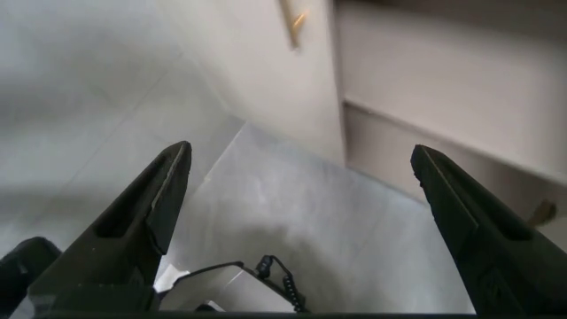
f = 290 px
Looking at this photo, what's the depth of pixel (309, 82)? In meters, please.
0.530 meters
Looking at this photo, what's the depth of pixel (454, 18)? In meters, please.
0.518 meters
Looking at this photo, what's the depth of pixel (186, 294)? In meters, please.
0.657 meters
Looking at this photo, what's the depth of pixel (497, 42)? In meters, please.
0.492 meters
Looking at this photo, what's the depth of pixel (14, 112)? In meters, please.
0.543 meters
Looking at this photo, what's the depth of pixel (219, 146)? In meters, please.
1.021 meters
